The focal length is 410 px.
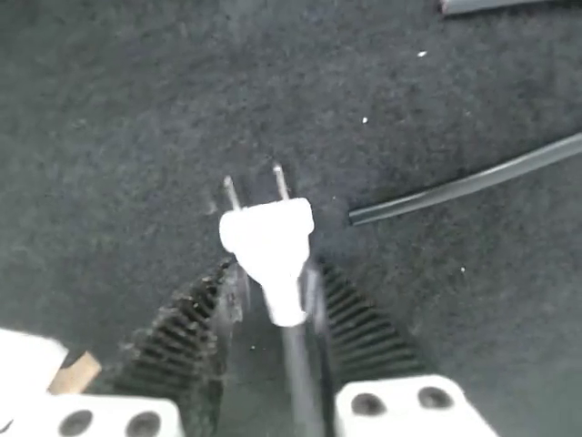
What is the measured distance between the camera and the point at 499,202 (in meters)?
0.117

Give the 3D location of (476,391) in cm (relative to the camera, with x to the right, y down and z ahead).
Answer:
(6.8, 6.3, 14.8)

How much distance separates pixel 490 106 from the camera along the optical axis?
0.105 metres

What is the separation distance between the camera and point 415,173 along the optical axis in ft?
0.366

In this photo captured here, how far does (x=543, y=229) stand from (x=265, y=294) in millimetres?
83

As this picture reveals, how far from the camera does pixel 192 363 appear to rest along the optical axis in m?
0.087

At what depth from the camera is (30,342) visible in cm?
12.4

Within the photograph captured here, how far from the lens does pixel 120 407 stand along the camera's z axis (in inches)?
2.85

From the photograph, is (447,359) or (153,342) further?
(447,359)

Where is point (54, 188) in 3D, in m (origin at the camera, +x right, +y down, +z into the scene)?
(-0.059, -0.006, 0.106)

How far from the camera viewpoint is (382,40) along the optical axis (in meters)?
0.097

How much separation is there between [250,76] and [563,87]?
7.8 centimetres

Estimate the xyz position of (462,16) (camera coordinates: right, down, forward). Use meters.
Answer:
(0.041, -0.045, 0.096)

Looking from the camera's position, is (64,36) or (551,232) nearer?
(64,36)

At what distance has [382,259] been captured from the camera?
12.2 centimetres

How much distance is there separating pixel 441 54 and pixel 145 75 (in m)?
0.070

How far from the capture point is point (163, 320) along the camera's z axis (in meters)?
0.096

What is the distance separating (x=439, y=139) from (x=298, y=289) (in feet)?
0.180

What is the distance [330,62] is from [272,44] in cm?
1.4

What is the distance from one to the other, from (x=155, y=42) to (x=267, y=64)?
0.026 metres

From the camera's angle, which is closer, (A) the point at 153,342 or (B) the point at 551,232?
(A) the point at 153,342
